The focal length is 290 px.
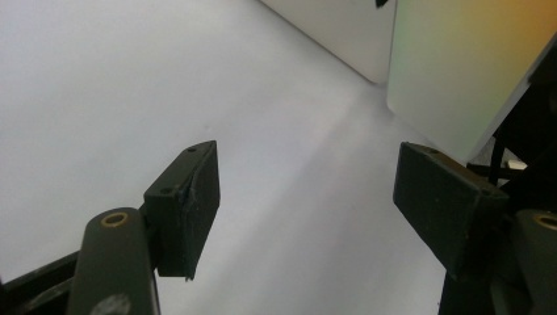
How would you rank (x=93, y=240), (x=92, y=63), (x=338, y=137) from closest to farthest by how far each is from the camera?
(x=93, y=240)
(x=92, y=63)
(x=338, y=137)

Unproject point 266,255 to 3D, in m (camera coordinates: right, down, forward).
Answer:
(-0.009, 0.072, 0.210)

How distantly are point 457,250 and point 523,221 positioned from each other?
17 millimetres

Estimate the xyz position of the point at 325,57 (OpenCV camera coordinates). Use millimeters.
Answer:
(56, -121, 342)

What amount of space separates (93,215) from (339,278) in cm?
18.0

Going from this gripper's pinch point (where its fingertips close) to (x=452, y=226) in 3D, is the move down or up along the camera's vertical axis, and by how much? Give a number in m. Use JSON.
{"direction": "down", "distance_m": 0.017}

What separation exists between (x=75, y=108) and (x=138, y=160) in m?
0.063

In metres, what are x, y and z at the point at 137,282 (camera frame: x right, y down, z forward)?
(-0.025, 0.022, 0.050)

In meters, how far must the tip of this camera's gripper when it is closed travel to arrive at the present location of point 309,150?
0.159

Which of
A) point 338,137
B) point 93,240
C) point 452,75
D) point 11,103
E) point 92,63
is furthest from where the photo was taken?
point 338,137

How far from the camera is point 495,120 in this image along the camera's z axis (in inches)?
5.89

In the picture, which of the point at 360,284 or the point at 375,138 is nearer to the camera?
the point at 360,284

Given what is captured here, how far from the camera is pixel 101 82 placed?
0.230 metres

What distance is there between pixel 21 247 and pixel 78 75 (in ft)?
0.438

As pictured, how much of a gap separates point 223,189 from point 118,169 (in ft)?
0.249

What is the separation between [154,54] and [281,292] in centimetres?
23.1

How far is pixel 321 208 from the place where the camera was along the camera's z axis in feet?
0.801

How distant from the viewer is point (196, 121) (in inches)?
9.54

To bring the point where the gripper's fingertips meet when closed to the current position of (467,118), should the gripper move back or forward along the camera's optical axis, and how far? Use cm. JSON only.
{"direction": "forward", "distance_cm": 5.2}

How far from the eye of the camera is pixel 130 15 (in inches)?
10.74

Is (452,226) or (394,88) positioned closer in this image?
(452,226)

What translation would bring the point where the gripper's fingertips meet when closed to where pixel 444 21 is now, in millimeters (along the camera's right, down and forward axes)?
(72, -69, 27)

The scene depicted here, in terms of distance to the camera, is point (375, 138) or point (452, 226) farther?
point (375, 138)

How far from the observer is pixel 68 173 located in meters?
0.190

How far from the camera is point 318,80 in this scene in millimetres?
318

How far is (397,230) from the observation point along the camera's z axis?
26.1 centimetres

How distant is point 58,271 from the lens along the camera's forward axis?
0.061 meters
